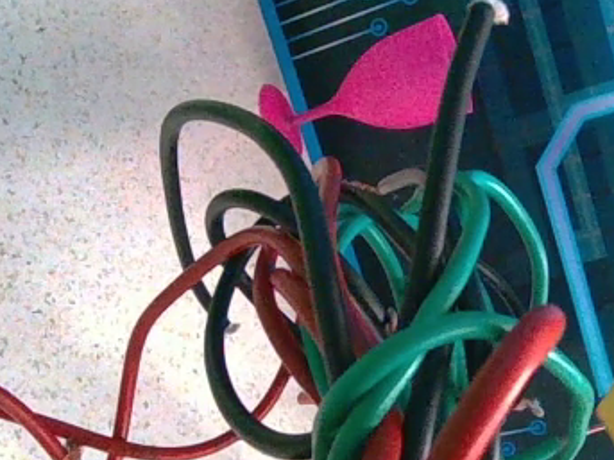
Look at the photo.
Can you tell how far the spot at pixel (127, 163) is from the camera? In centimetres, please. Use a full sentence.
In camera coordinates, the spot at pixel (127, 163) has a depth of 42 centimetres.
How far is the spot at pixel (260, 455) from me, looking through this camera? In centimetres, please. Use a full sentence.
Relative to the camera, the spot at pixel (260, 455) sits at a depth of 46 centimetres.
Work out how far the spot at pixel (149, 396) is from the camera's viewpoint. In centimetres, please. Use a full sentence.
The spot at pixel (149, 396) sits 38 centimetres from the camera.
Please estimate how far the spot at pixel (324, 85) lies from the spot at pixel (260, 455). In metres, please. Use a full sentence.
Measured in 3D, the distance from the spot at pixel (324, 85) to the spot at pixel (260, 455) is 0.40 metres.
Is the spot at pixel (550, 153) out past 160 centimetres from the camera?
No.
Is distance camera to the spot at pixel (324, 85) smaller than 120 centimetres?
Yes.
